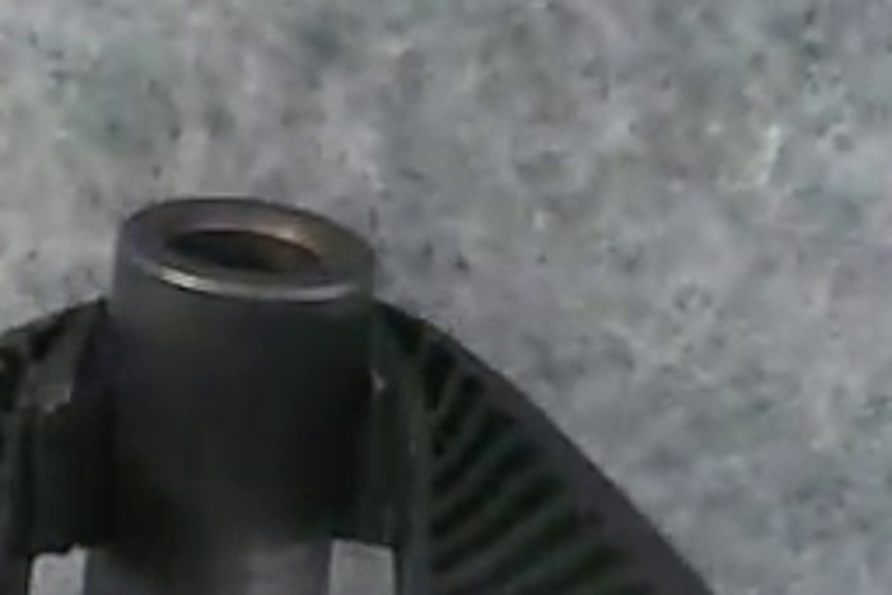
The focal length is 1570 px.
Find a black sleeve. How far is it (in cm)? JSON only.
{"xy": [215, 467], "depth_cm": 10.6}
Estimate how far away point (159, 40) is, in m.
0.120
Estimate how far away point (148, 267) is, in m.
0.105
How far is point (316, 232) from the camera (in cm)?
11.4
